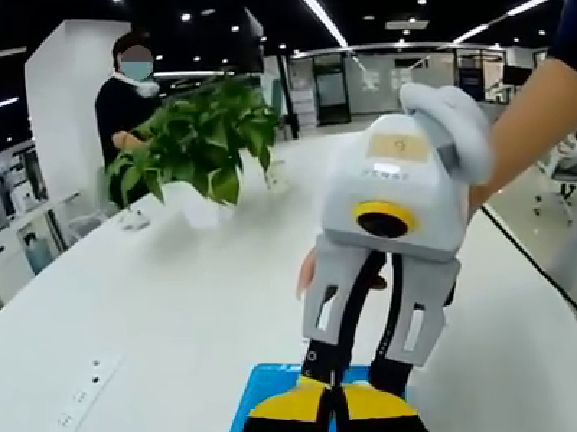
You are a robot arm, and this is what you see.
Q: What's the distance from my viewpoint to the point at x=447, y=213? [inches] Reply in plain English.
A: It's about 4.5 in away.
Q: Now find how far the point at x=182, y=265 is from the point at x=310, y=71. [inches] Reply in plain English.
A: It comes to 236.2 in.
Q: What's the depth of the point at x=533, y=314 in this frame? [inches] Reply in plain English.
A: The camera is 9.9 in from the point at x=533, y=314.
Q: Tell me the distance from the viewpoint to the point at x=310, y=71. [inches] Reply in plain English.
A: Maybe 223.5 in.
Q: Distance of the point at x=204, y=365 from the lens? [inches] Reply in plain English.
A: Somewhere near 11.9 in.
Q: what is distance of the point at x=186, y=360 to the camera
[inches] Reply in plain English.
A: Depth: 12.3 in.
Q: Could you check which is nearer to the camera, the point at x=182, y=265 or the point at x=571, y=372? Reply in plain English.
A: the point at x=571, y=372
Q: Let me check the distance from the point at x=533, y=314 to the point at x=186, y=360. [inches] Reply in plain English.
A: About 16.3 in, straight-line.
